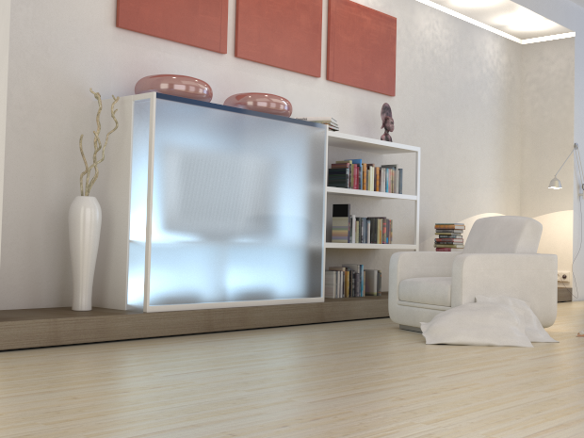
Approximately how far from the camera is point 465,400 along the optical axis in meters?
3.31

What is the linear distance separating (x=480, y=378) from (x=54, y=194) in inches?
124

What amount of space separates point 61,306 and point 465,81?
5451mm

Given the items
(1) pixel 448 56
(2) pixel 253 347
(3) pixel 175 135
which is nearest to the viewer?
(2) pixel 253 347

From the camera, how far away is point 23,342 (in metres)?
4.72

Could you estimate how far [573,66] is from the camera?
9.76 metres

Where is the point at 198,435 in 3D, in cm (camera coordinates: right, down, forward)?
(-29, 69, 269)

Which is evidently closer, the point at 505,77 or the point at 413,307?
the point at 413,307

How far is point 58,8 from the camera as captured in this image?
5674mm

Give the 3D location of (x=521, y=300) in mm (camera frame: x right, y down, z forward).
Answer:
(1577, 565, 5648)

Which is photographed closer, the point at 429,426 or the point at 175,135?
the point at 429,426

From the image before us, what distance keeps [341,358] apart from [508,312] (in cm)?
140

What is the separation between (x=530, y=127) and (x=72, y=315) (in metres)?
6.81

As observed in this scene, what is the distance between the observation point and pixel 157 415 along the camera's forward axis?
9.83ft

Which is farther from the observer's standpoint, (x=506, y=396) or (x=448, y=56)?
(x=448, y=56)

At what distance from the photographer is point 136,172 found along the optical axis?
216 inches

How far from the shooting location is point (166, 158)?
17.9 feet

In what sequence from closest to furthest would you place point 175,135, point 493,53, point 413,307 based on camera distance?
point 175,135, point 413,307, point 493,53

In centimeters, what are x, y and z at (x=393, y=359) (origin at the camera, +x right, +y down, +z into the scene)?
(55, 76, 451)

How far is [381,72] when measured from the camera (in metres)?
8.12

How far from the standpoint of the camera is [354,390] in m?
3.53

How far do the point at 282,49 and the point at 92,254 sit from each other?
2.67 meters

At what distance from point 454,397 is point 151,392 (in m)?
1.23
